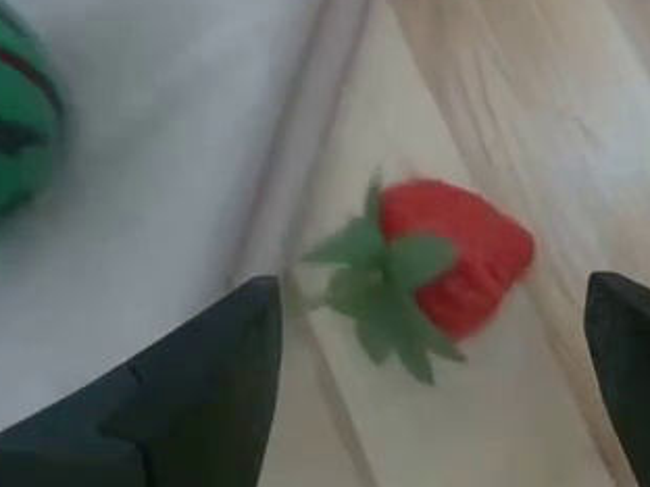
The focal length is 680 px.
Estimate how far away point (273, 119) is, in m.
0.14
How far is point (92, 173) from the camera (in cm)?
14.4
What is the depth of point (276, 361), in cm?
10.1
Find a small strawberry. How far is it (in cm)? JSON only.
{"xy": [432, 254], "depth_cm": 11.4}
